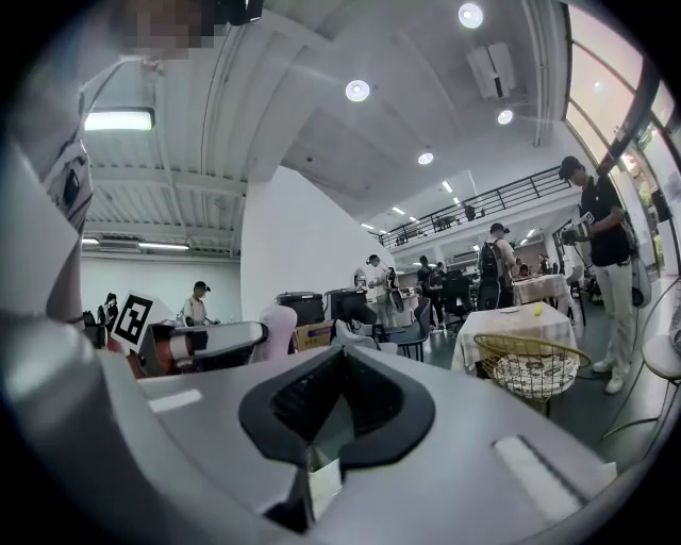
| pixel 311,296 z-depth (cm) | 184.0 |
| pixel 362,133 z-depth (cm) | 397.4 |
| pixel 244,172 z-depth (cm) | 165.3 |
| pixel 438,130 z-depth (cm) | 352.1 |
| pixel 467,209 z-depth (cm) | 457.4 |
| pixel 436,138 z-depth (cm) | 383.0 |
